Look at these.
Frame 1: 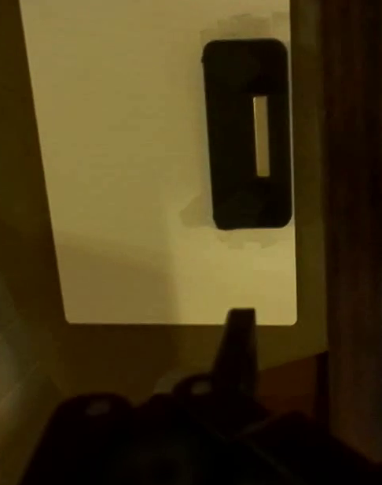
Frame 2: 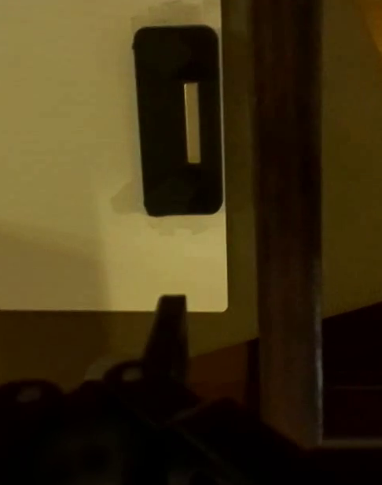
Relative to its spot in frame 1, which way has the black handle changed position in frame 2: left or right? left
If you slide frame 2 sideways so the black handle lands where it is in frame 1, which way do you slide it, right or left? right
